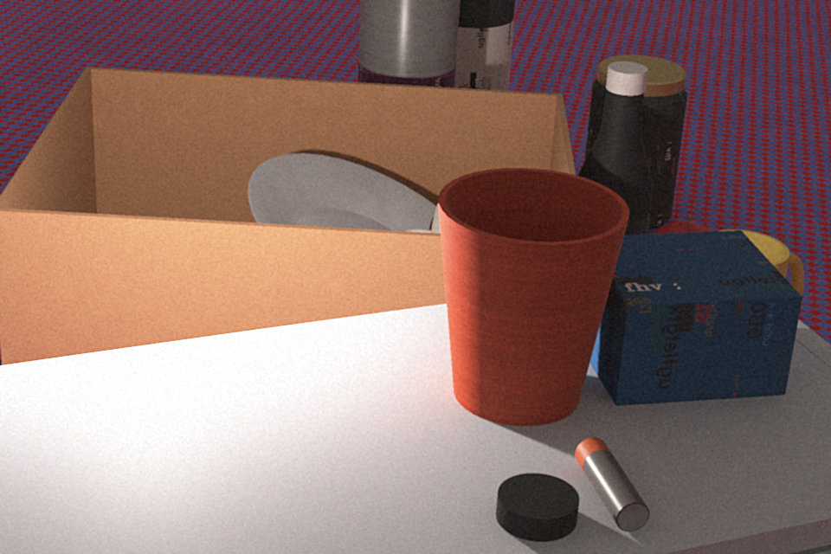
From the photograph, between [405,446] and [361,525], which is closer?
[361,525]

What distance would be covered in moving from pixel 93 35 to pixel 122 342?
930mm

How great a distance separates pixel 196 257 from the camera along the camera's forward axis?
107.4 centimetres

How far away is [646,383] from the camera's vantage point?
726mm

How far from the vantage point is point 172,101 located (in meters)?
1.339

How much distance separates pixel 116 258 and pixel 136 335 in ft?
0.196

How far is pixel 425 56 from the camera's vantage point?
54.67 inches

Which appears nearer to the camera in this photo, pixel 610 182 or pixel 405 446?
pixel 405 446

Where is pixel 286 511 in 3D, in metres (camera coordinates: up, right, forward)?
(-0.095, -0.052, 0.641)

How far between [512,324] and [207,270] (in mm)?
440

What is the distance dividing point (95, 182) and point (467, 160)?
322 mm

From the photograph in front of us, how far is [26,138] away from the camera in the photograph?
1635 millimetres

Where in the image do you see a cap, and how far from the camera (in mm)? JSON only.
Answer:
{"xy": [537, 507], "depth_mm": 633}

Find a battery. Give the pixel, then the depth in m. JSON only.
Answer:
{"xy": [612, 485], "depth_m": 0.646}

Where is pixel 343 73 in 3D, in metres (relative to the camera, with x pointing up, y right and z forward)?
(0.240, -0.085, 1.870)

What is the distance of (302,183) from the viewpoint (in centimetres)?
125.4

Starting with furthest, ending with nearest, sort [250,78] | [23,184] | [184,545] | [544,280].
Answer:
[250,78], [23,184], [544,280], [184,545]

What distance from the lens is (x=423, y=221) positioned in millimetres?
1298

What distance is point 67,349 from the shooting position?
1108mm
